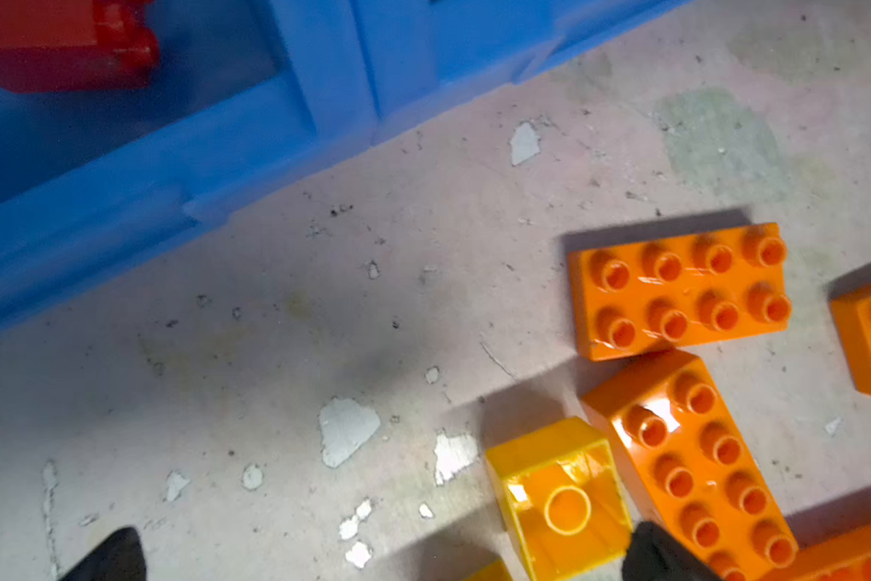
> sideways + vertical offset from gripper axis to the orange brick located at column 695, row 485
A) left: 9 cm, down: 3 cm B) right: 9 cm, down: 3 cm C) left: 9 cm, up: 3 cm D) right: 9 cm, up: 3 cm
B)
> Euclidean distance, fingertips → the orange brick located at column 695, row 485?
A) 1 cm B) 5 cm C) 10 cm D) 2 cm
C)
